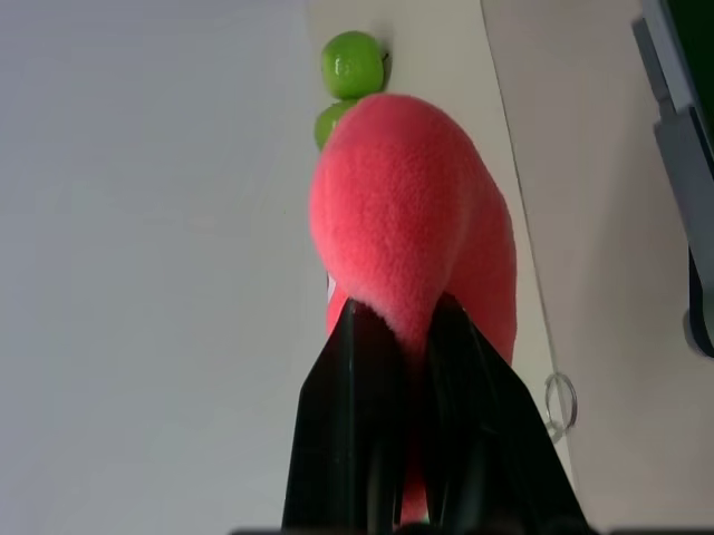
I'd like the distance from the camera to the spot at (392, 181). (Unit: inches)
2.8 in.
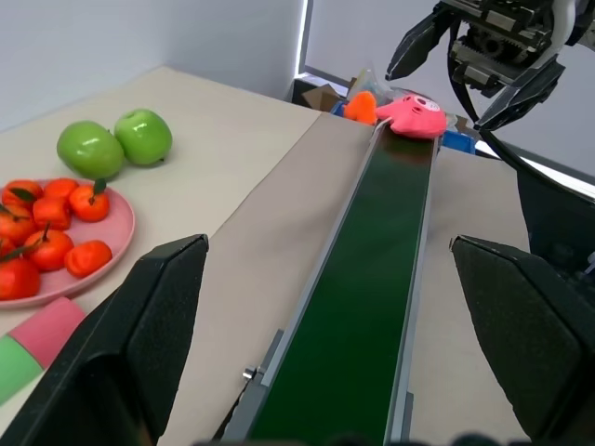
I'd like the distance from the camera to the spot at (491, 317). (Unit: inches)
3.3 in.
